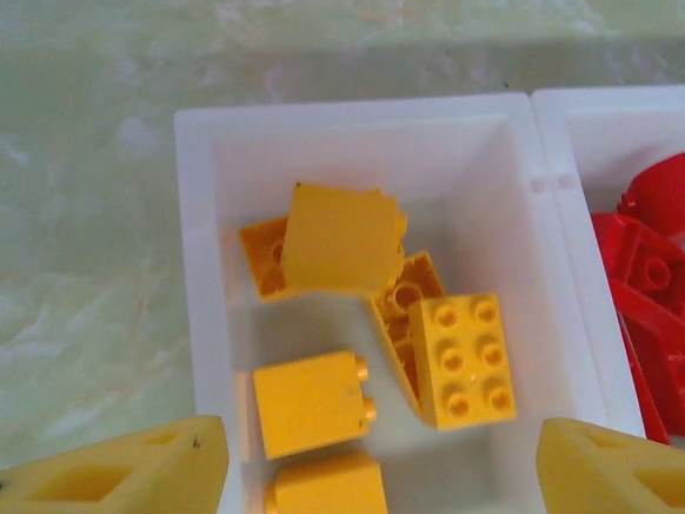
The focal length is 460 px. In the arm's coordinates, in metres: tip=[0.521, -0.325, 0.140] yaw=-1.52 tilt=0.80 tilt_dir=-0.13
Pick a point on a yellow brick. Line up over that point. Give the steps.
Yellow brick: pixel (312, 402)
Spot straight below the gripper: (343, 404)
Gap right in the picture: about -0.011 m
Gap up in the picture: about 0.001 m
Picture right, in the arm's axes = (cos(yaw), sin(yaw)) = (cos(-1.52), sin(-1.52)) = (0.051, -0.999)
Picture up, in the arm's axes = (-sin(yaw), cos(yaw)) = (0.999, 0.051)
Move = gap right * picture right + gap up * picture up = -0.011 * (0.051, -0.999) + 0.001 * (0.999, 0.051) = (0.000, 0.011) m
New position = tip + move = (0.521, -0.325) + (0.000, 0.011) = (0.521, -0.314) m
Length of the move = sqrt(0.000^2 + 0.011^2) = 0.011 m
Already lined up (within 0.02 m)? 0.011 < 0.02, so yes
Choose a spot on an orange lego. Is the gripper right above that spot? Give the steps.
Orange lego: pixel (344, 236)
Spot straight below the gripper: (343, 404)
Gap right in the picture: about -0.004 m
Gap up in the picture: about 0.058 m
Picture right, in the arm's axes = (cos(yaw), sin(yaw)) = (cos(-1.52), sin(-1.52)) = (0.051, -0.999)
Picture up, in the arm's axes = (-sin(yaw), cos(yaw)) = (0.999, 0.051)
Move = gap right * picture right + gap up * picture up = -0.004 * (0.051, -0.999) + 0.058 * (0.999, 0.051) = (0.058, 0.007) m
New position = tip + move = (0.521, -0.325) + (0.058, 0.007) = (0.579, -0.318) m
Length of the move = sqrt(0.058^2 + 0.007^2) = 0.058 m
Lined up (within 0.02 m)? 0.058 >= 0.02, so no
